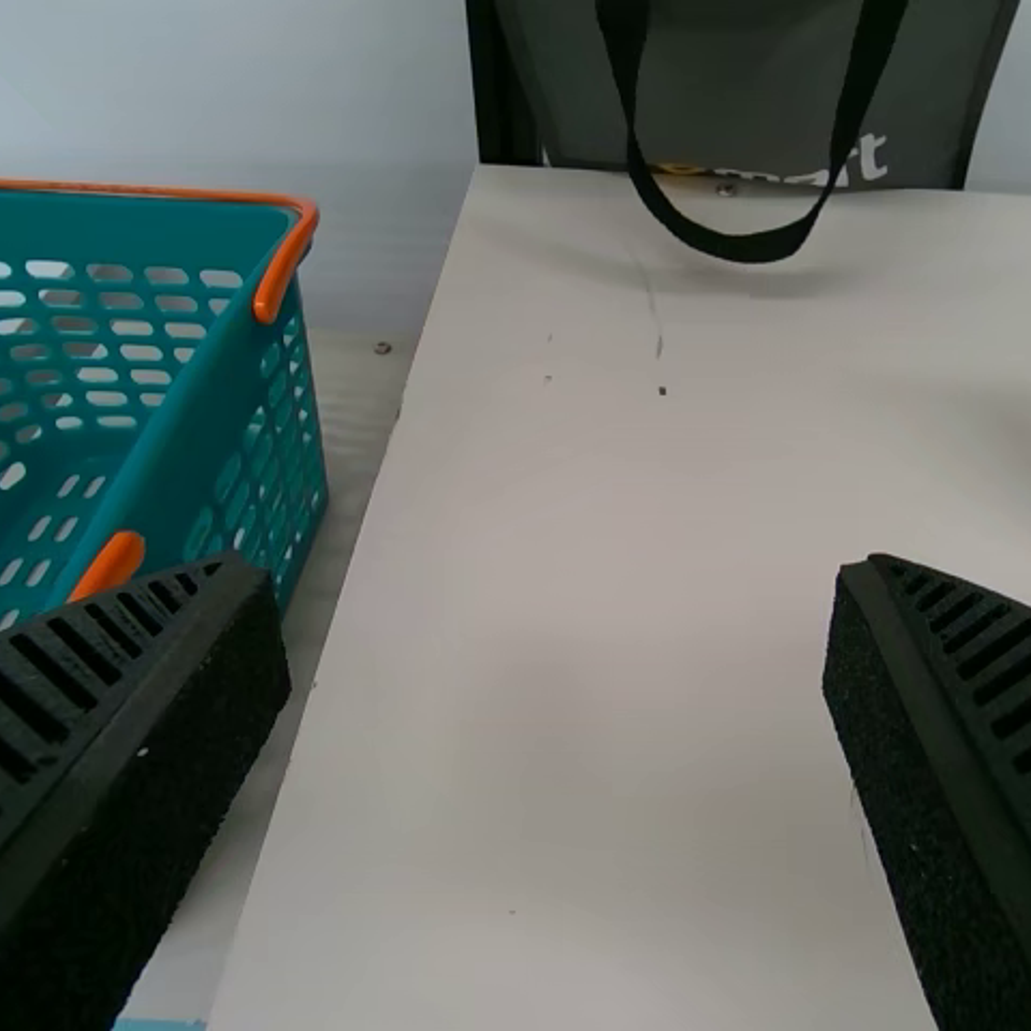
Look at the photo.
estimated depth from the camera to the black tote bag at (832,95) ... 44.0 centimeters
